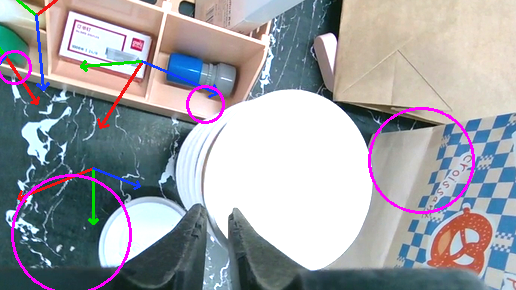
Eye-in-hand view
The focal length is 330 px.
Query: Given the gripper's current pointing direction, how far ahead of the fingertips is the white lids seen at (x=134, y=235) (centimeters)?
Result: 6.1 cm.
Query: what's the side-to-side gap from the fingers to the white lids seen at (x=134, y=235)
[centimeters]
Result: Left: 7.5 cm.
